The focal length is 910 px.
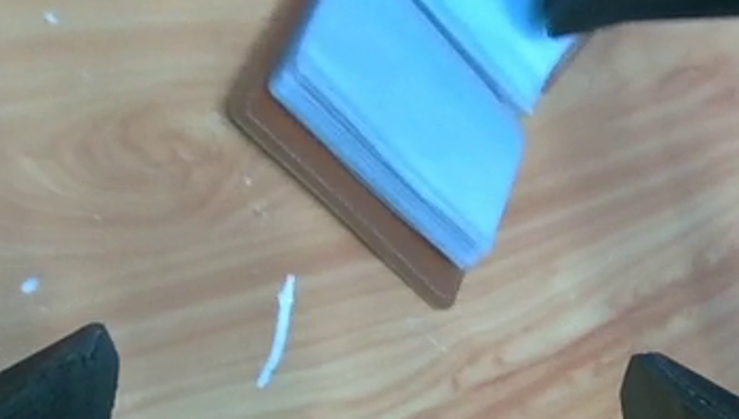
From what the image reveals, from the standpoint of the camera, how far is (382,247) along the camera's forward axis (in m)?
0.28

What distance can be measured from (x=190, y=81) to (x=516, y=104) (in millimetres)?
131

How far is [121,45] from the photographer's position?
0.24 meters

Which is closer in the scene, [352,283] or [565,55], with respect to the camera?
[352,283]

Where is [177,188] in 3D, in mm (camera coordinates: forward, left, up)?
(242, 51, 5)

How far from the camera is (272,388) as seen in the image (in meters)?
0.25

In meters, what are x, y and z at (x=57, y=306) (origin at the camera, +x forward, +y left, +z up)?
(0.215, 0.074, -0.023)

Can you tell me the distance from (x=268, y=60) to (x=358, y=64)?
0.03 m

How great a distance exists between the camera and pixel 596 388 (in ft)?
1.18

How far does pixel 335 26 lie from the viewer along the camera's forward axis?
0.27 meters

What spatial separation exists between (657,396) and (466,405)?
0.18 meters

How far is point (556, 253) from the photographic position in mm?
353

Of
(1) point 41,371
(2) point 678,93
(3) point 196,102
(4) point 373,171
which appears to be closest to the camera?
(1) point 41,371

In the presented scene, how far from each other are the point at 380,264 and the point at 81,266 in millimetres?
100

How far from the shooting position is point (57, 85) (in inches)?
8.82

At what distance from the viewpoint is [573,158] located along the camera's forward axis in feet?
1.21

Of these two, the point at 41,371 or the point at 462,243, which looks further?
the point at 462,243

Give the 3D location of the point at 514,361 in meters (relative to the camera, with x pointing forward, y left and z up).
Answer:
(0.326, -0.052, -0.055)

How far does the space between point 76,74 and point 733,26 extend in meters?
0.38

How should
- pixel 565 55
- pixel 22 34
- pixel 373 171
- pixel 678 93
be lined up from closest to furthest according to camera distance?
pixel 22 34 → pixel 373 171 → pixel 565 55 → pixel 678 93

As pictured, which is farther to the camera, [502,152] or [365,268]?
[502,152]

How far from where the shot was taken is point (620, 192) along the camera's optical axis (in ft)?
1.28

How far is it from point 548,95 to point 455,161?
85mm
